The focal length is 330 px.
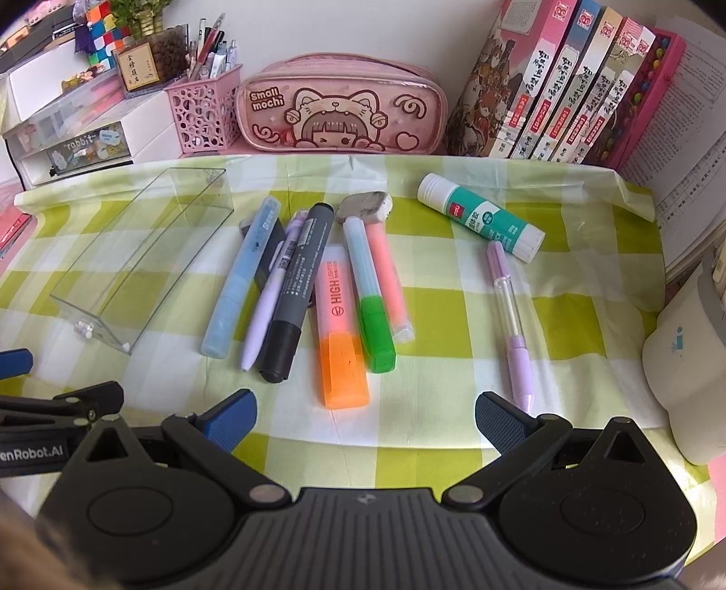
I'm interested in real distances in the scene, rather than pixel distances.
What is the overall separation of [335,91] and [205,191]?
0.532ft

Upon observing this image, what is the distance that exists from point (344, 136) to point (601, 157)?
0.953ft

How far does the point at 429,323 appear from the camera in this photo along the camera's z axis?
0.215 metres

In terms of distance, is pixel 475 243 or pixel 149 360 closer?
pixel 149 360

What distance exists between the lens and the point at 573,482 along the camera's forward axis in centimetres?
5.2

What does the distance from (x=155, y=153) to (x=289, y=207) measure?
20.3cm

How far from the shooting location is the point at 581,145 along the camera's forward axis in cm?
22.5

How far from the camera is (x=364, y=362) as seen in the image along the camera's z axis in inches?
7.43

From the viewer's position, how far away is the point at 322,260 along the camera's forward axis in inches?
8.93

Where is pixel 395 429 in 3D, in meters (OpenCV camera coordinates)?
(0.016, 0.060, 0.173)

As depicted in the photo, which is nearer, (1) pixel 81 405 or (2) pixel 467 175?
(1) pixel 81 405

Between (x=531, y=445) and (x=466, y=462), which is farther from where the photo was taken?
(x=466, y=462)

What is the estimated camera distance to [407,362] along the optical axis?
19.8cm

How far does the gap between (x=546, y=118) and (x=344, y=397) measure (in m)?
0.261

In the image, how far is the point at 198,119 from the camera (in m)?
0.324

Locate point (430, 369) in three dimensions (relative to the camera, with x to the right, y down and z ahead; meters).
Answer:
(0.038, 0.031, 0.195)

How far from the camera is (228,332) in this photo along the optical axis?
0.194 meters

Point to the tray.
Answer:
(136,254)
